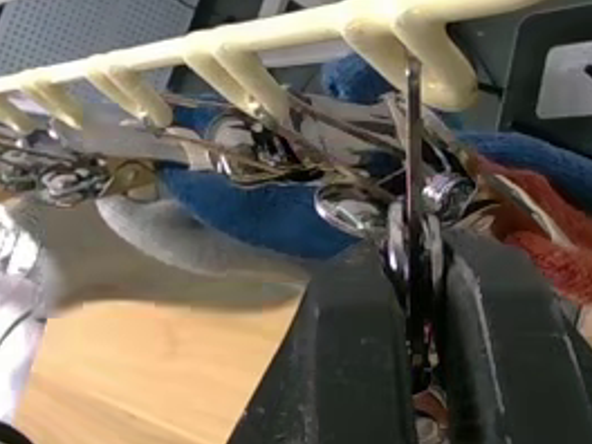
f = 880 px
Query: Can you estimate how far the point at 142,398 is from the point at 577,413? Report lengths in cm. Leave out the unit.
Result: 54.6
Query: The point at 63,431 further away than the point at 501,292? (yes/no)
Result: Yes
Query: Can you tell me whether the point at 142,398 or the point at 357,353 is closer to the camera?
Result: point at 357,353
